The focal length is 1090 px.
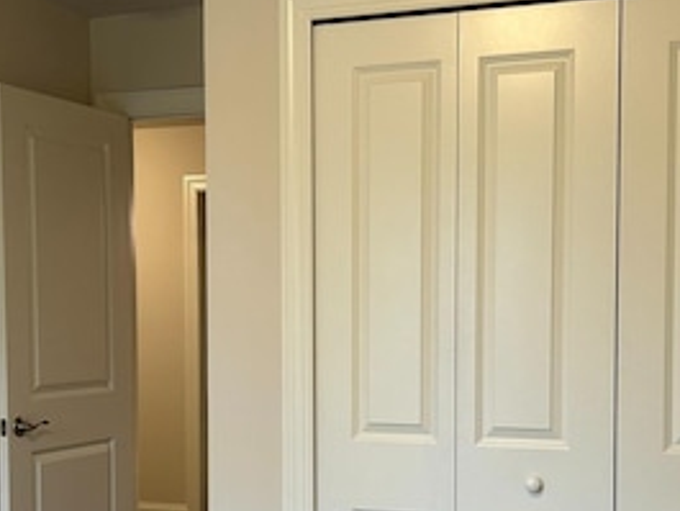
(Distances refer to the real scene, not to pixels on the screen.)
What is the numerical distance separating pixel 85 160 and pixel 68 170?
12 cm

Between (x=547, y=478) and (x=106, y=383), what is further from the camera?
(x=106, y=383)

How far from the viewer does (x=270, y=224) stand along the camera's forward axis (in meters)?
2.69

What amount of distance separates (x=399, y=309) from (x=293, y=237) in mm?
309

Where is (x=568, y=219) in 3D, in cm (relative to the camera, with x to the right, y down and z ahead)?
(51, -8, 247)

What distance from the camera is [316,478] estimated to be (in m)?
2.62

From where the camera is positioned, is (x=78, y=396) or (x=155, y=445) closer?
(x=78, y=396)

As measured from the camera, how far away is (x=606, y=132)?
2.45 m

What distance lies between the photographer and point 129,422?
407cm

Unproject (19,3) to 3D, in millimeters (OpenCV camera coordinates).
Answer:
(-1108, -859, 3879)

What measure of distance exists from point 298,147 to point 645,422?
1.03 meters

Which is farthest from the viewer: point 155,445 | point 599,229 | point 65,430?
point 155,445

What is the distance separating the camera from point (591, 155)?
96.7 inches

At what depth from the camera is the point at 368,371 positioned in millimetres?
2607

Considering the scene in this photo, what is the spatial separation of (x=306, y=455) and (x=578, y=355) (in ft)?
2.26

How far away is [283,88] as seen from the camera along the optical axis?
2691 millimetres

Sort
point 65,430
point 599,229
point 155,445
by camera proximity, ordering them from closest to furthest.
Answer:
point 599,229
point 65,430
point 155,445

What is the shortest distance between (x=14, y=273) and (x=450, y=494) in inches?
67.8

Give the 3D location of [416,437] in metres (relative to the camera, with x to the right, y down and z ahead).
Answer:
(0.18, 0.43, 2.56)

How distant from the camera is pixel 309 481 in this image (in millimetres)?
2611

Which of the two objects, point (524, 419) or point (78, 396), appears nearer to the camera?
point (524, 419)

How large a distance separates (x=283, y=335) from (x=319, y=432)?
25cm

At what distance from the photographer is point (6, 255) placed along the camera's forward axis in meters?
3.50
